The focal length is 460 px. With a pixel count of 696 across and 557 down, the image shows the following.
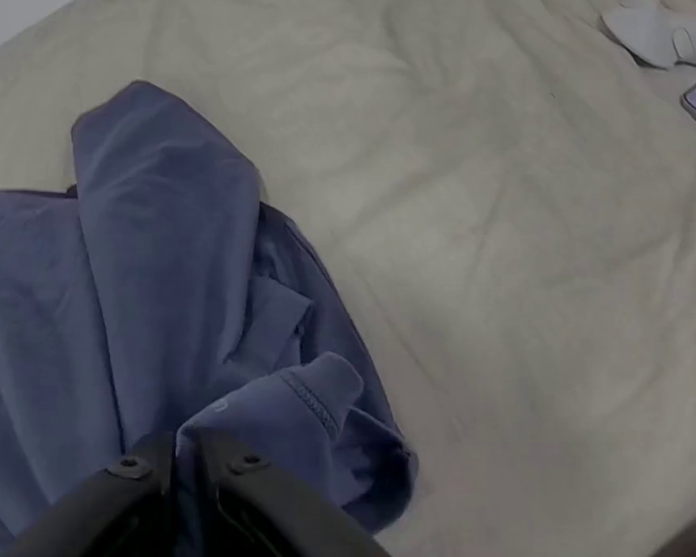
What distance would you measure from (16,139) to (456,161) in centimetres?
53.9

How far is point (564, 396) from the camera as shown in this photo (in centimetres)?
22.4

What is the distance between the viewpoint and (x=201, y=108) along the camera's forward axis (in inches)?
16.28

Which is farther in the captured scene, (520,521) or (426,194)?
(426,194)

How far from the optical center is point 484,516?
20.4 centimetres

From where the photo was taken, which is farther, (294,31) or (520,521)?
(294,31)

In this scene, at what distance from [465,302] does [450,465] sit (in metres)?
0.088

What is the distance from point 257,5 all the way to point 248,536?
0.616 meters

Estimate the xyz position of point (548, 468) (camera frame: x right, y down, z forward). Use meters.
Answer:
(0.104, 0.092, 0.210)

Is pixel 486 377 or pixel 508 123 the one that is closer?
pixel 486 377

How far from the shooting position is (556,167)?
0.985ft

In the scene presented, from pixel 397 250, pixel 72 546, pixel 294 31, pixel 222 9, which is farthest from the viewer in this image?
pixel 222 9

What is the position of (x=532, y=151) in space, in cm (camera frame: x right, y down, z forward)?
(13.6, -8.4, 31.0)

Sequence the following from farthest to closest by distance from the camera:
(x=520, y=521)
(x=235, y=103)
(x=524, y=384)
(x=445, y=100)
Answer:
(x=235, y=103) → (x=445, y=100) → (x=524, y=384) → (x=520, y=521)

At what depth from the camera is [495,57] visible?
37.3 centimetres

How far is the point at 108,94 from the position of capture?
0.477 meters

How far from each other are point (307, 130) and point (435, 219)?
5.47 inches

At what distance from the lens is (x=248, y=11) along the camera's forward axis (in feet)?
1.721

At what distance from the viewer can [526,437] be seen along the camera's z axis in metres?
0.218

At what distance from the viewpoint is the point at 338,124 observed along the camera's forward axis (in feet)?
1.190

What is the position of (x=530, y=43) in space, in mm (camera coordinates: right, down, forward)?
(181, -202, 375)

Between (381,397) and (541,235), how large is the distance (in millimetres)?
139

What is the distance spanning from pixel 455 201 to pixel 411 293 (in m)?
0.073
